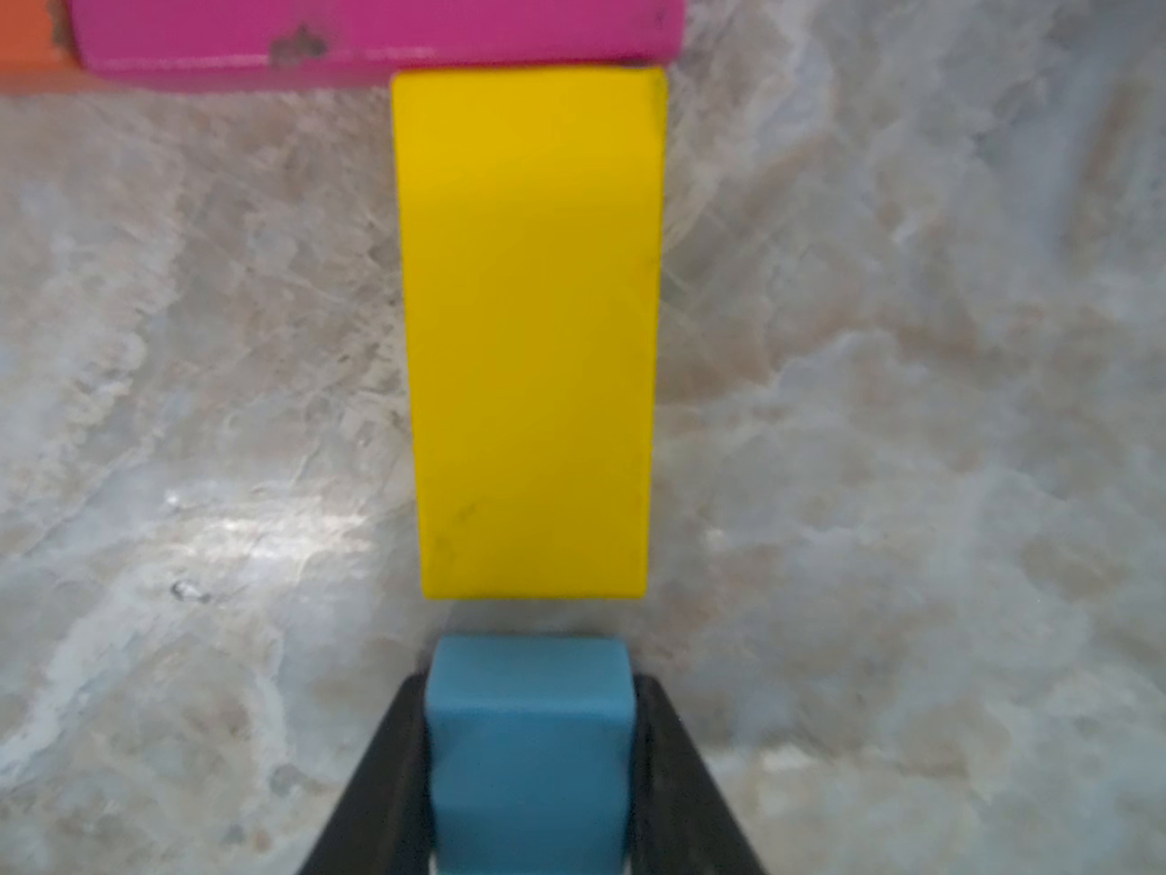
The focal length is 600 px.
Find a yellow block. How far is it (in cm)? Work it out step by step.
Position in the image: (525, 150)
Edge pixels: (528, 69), (534, 597)
Size in the image = sqrt((534 - 528)^2 + (597 - 69)^2) = 528 px
Actual size ≈ 5.8 cm
Distance from the camera = focal length * actual size / size in the image = 600 * 5.8 / 528 = 6.6 cm
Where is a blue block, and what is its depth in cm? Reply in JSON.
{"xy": [531, 700], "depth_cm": 8.0}
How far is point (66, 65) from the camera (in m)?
0.064
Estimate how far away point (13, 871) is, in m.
0.108
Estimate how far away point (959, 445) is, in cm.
8.9
